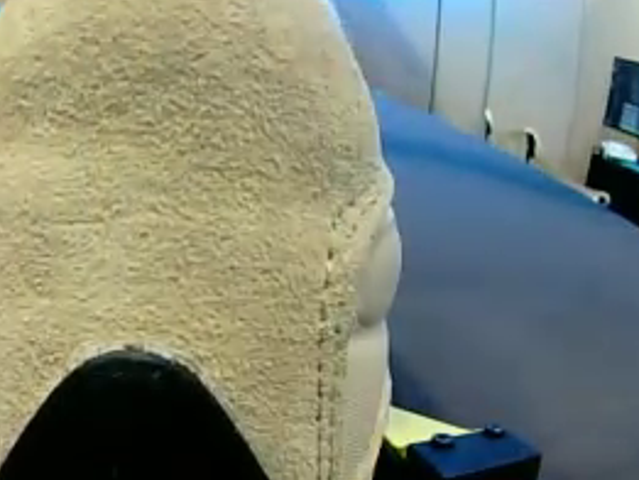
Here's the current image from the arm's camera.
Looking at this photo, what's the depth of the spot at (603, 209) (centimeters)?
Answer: 45.1
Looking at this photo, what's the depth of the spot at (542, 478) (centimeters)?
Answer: 14.6
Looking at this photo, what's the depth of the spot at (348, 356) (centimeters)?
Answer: 7.6
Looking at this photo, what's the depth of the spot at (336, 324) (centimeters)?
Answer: 7.3
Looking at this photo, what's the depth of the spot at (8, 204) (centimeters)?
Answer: 5.9
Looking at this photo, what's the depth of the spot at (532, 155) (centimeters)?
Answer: 191.6
